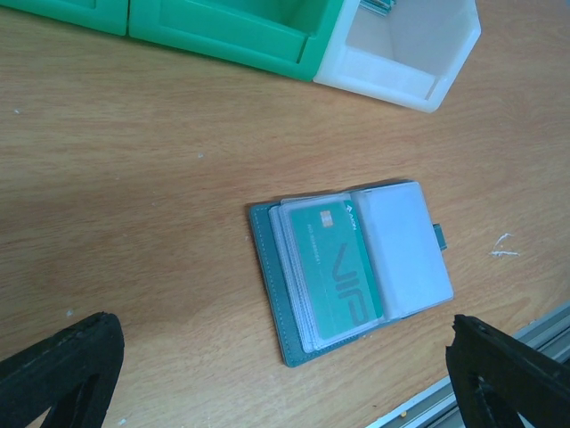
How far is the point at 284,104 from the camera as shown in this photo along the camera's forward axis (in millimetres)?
263

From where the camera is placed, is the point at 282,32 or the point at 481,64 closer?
the point at 282,32

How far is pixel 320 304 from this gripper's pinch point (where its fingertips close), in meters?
0.134

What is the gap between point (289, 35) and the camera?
220 mm

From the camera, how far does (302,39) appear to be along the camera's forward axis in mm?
224

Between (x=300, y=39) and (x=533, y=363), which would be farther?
(x=300, y=39)

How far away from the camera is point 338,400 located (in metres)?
0.228

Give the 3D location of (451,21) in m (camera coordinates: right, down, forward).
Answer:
(0.134, -0.149, 0.272)

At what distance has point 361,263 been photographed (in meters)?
0.244

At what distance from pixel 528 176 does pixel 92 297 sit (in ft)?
1.435

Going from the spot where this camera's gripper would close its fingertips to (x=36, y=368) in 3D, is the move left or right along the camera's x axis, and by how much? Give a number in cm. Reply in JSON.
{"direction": "left", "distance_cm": 4.7}

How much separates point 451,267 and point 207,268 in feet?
0.700

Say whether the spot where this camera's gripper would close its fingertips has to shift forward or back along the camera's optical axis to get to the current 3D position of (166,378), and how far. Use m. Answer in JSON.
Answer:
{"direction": "forward", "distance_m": 0.092}

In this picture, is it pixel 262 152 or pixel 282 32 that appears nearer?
pixel 282 32

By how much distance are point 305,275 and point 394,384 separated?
0.108 metres

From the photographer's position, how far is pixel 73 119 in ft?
0.642

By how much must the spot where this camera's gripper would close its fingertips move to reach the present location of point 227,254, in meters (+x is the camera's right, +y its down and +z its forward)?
(-0.035, -0.007, 0.122)

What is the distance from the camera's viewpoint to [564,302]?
36.3 cm

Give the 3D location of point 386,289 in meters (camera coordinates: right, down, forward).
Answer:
(0.074, 0.056, 0.249)

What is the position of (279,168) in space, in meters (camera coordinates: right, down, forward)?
(-0.002, -0.031, 0.248)

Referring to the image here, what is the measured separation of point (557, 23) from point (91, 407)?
70.5 centimetres

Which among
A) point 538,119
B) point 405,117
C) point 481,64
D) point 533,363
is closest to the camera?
point 533,363

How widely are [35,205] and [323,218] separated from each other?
0.167 m

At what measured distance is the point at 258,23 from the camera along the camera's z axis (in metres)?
0.211

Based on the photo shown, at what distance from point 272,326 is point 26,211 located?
0.150 metres

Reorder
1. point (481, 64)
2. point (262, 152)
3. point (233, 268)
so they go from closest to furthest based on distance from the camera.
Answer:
point (233, 268) < point (262, 152) < point (481, 64)

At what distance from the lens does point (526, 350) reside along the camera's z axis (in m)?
0.072
